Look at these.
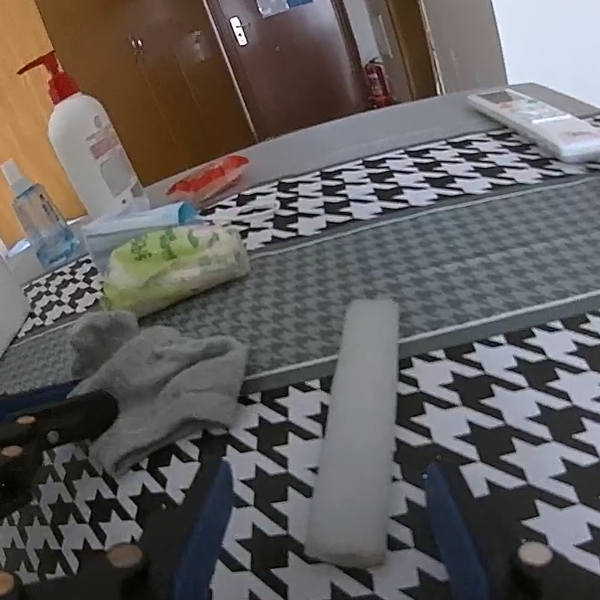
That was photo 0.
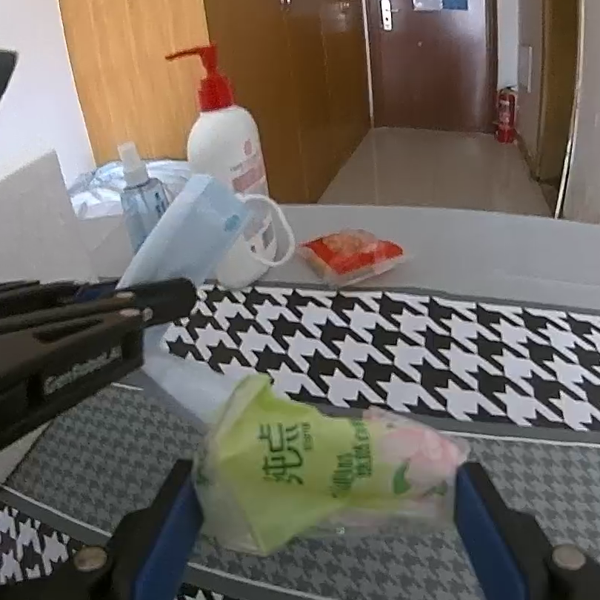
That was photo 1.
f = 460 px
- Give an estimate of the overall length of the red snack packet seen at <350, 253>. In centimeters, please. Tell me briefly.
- Approximately 8 centimetres.
